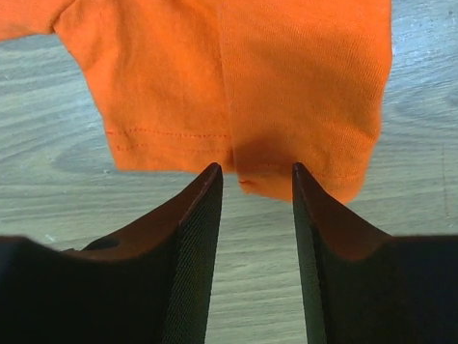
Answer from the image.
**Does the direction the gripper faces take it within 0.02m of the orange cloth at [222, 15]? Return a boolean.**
false

